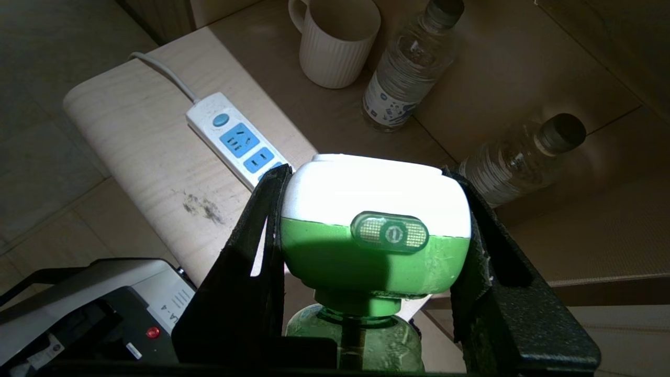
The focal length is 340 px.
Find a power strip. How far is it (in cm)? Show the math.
Location: (245, 151)
Edge pixels: (217, 155), (251, 123)
Size in pixels = sqrt((251 - 217)**2 + (155 - 123)**2) = 47 px
Actual size ~ 5.5 cm
Distance = focal length * actual size / size in pixels = 340 * 5.5 / 47 = 39.8 cm
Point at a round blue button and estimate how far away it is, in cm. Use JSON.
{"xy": [222, 118], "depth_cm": 39.5}
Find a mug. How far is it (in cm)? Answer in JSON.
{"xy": [338, 25], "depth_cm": 42.3}
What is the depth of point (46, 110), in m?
1.096
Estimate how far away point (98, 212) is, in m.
0.994
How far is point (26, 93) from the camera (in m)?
1.107
